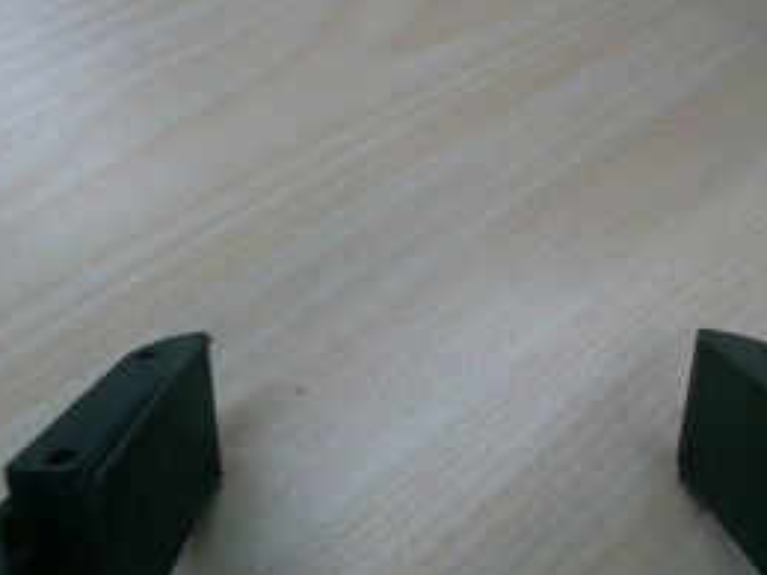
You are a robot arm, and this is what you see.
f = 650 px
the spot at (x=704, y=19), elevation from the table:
0.0 centimetres
